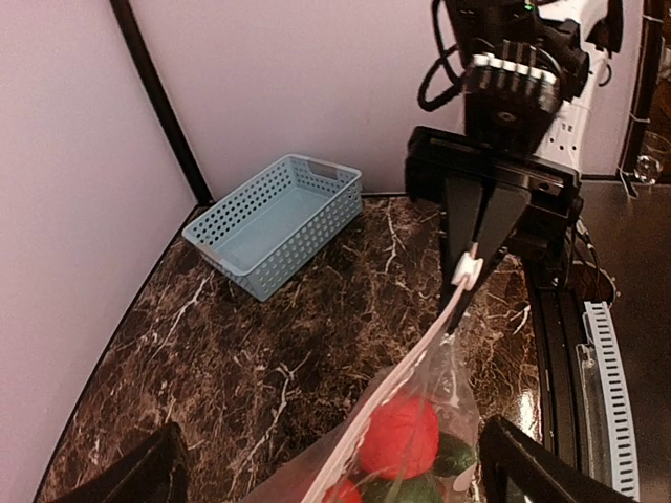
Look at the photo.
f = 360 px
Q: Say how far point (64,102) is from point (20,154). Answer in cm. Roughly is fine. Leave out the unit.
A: 14
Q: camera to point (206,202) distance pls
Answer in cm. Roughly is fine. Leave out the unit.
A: 92
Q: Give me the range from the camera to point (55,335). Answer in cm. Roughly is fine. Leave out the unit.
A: 48
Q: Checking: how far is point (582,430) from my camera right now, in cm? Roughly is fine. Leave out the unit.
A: 31
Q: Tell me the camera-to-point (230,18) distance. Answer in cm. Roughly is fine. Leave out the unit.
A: 58
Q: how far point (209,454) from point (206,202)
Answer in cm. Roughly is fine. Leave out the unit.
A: 67
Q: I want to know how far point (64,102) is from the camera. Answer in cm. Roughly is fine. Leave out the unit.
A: 49
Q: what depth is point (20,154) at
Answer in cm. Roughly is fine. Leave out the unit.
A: 42
